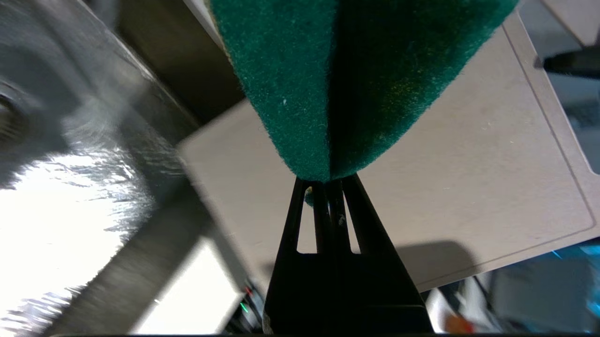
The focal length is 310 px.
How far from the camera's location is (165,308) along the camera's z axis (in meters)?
0.370

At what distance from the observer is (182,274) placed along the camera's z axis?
387mm
